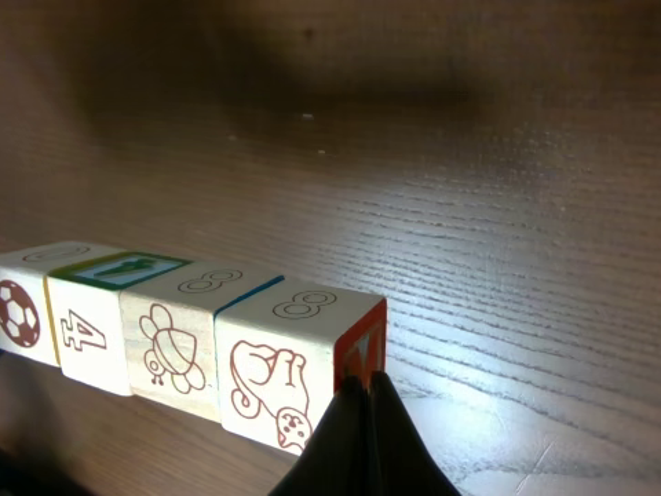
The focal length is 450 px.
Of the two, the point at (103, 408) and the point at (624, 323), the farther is the point at (103, 408).
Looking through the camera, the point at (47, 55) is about 26.2 cm away.
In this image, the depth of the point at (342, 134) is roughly 19.9 cm.
